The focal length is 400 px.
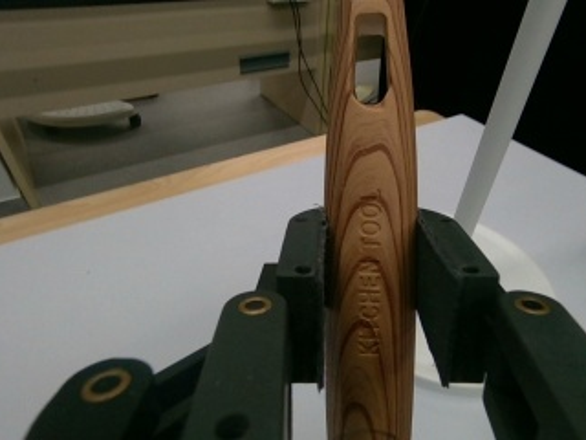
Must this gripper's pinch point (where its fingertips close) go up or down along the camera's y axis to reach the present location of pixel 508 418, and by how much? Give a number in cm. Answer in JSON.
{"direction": "down", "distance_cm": 2.6}

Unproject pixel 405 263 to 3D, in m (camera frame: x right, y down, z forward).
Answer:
(0.027, 0.010, 0.095)

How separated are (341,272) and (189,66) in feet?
5.020

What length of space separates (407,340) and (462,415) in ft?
0.736

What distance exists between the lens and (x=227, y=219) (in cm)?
43.3

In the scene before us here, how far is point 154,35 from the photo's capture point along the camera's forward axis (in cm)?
135.7

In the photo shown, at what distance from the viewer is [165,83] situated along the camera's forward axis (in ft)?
4.786

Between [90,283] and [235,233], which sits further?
[235,233]

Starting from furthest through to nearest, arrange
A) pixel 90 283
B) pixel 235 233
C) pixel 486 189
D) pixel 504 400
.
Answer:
pixel 235 233 → pixel 90 283 → pixel 486 189 → pixel 504 400

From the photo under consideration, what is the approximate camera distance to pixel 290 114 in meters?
2.077

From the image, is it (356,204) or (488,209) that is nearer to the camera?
(356,204)

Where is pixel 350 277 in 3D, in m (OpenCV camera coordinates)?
(0.014, 0.014, 0.094)

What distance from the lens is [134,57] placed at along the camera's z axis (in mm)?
1368

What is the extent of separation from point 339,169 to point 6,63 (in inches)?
58.08

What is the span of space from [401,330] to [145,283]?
1.020ft

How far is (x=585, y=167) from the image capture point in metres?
1.090

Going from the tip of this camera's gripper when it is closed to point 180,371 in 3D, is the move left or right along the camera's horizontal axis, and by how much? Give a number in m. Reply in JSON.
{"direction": "left", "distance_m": 0.038}

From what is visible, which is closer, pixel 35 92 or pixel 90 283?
pixel 90 283

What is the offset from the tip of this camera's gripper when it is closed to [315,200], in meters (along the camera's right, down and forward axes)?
(0.008, -0.030, 0.352)

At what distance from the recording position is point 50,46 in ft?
4.094

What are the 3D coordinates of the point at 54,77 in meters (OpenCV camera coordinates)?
(-0.738, -0.441, 1.297)

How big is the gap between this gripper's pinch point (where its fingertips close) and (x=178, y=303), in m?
0.268

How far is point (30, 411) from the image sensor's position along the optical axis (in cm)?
27.5

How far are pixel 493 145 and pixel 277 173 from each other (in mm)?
280

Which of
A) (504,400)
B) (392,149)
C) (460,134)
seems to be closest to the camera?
(504,400)

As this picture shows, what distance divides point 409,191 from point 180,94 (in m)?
2.365

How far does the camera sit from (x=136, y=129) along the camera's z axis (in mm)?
1946
